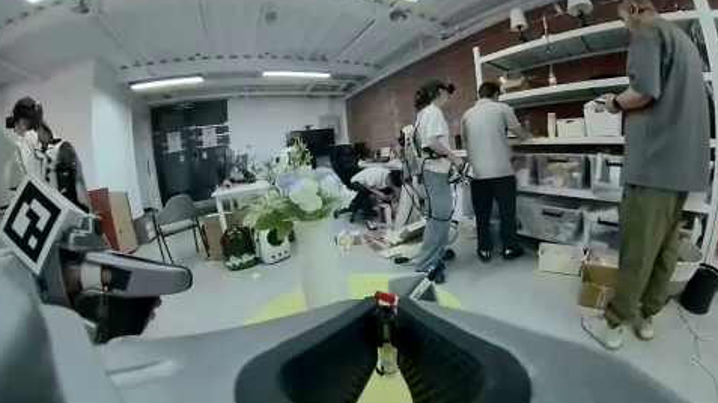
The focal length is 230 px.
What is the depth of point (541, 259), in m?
1.547
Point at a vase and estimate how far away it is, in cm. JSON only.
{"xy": [322, 278], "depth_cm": 36.8}
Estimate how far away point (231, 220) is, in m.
2.117
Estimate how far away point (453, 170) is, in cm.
168.6
